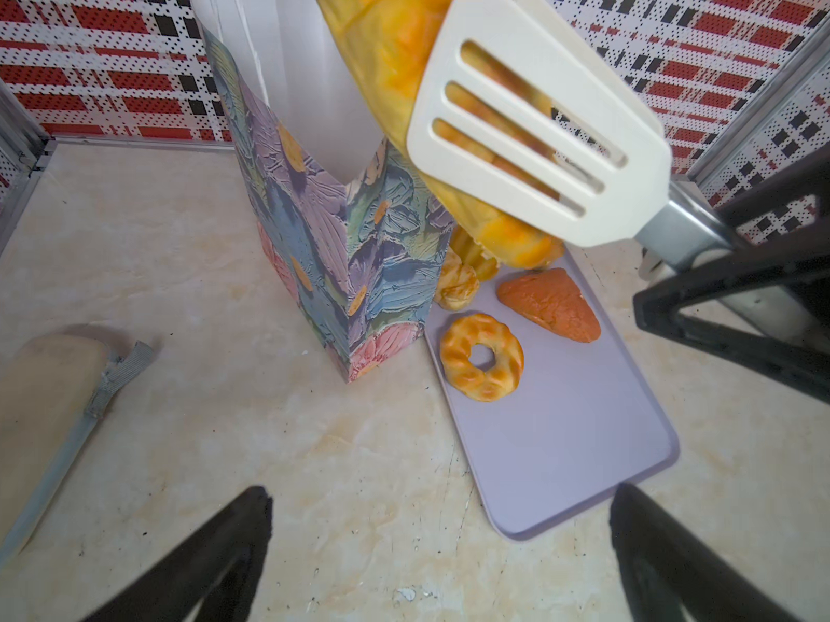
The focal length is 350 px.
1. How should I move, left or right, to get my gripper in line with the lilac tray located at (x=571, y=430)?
Right.
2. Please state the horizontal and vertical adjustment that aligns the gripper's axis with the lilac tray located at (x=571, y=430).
Right 16 cm, down 22 cm.
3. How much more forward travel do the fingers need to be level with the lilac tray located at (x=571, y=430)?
Roughly 25 cm.
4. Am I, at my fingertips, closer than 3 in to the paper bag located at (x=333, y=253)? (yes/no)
no
